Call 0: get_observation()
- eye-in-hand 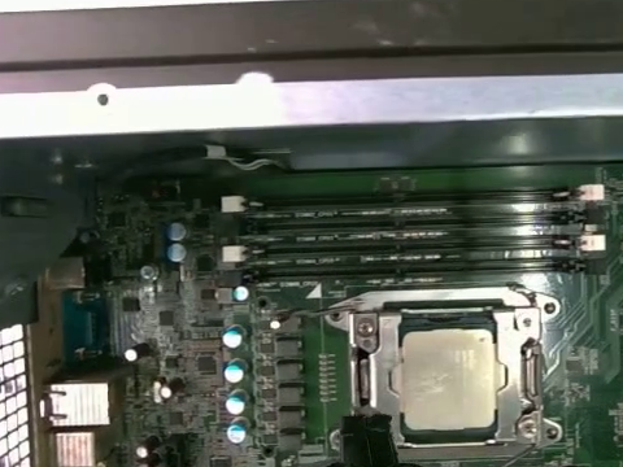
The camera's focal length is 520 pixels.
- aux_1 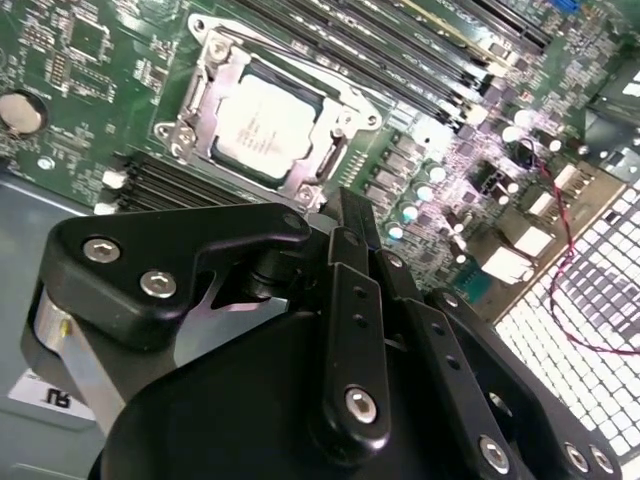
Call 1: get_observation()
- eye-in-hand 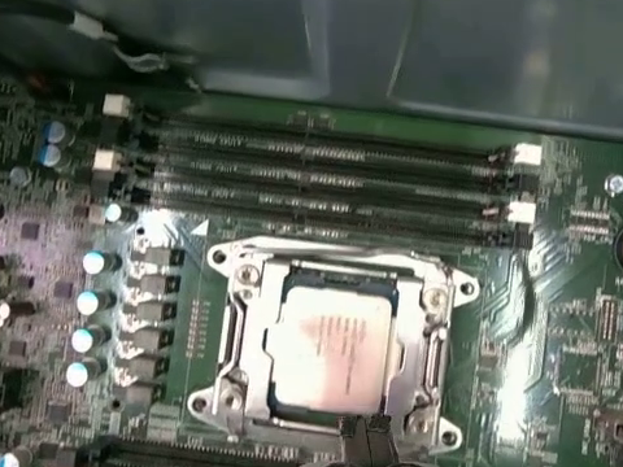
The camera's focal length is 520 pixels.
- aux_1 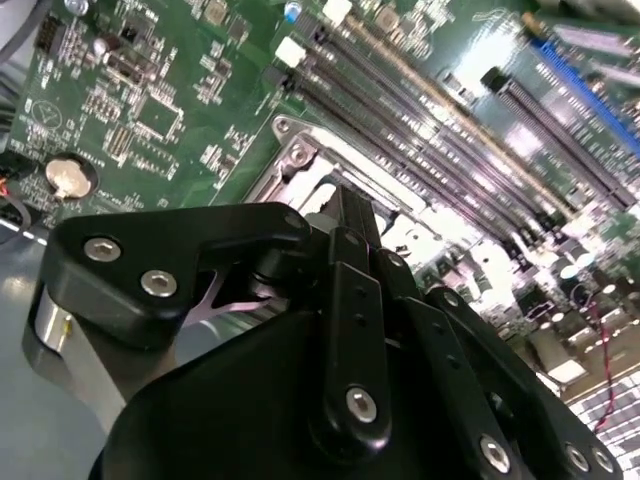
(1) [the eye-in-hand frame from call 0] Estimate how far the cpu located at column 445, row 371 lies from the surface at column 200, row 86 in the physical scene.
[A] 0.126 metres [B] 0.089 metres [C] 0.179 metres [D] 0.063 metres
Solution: C
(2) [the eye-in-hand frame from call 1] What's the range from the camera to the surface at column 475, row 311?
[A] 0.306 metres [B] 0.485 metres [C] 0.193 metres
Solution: C
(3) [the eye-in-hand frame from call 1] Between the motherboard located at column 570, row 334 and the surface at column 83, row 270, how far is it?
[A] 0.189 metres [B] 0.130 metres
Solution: A
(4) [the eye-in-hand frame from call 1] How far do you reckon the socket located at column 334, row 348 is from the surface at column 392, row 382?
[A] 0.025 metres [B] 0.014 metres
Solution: A
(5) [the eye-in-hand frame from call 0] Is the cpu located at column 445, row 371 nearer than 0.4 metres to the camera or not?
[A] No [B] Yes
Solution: B
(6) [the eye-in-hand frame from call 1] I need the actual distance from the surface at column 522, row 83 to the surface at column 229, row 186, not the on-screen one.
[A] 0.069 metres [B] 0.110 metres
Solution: B
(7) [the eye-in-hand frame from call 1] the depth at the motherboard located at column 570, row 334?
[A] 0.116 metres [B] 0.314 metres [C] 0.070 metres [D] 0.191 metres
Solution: D
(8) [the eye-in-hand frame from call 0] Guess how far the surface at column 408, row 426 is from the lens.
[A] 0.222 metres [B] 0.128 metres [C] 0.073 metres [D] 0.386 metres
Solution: A
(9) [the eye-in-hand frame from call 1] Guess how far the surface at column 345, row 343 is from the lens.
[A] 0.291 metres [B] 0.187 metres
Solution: B
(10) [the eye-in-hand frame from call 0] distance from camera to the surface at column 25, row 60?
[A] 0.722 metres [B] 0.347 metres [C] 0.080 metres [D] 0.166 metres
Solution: C
